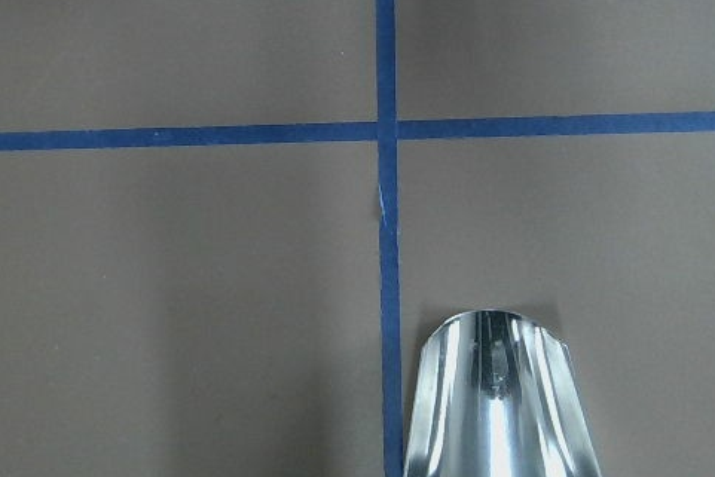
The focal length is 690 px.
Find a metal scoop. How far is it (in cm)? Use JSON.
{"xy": [501, 465], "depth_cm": 32.7}
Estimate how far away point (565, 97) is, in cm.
35.3
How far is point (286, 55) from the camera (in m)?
0.363
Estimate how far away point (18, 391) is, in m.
0.372
